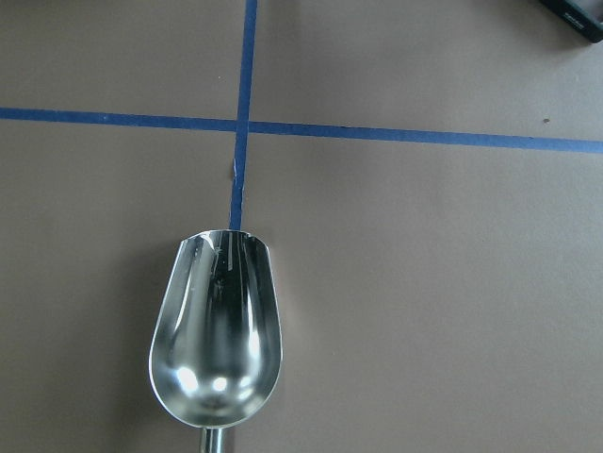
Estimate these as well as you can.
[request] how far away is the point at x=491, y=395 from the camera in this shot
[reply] ~357 mm
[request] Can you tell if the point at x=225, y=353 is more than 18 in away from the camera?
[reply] nope
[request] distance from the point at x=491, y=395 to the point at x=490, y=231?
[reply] ~135 mm
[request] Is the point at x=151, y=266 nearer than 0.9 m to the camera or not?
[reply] yep
